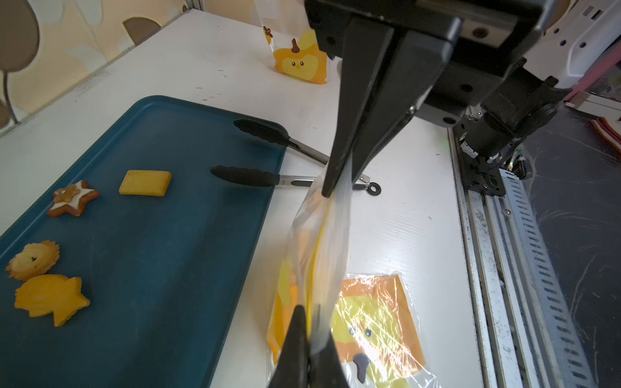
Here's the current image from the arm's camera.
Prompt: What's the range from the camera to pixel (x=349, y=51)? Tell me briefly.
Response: It's roughly 11.2 cm from the lens.

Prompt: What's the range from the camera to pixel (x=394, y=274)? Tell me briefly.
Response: It's roughly 28.4 cm from the lens.

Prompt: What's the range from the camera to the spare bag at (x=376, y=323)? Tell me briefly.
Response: It's roughly 25.1 cm from the lens.

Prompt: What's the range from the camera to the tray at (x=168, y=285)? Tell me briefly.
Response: It's roughly 24.0 cm from the lens.

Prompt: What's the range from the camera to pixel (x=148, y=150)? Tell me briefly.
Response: It's roughly 32.8 cm from the lens.

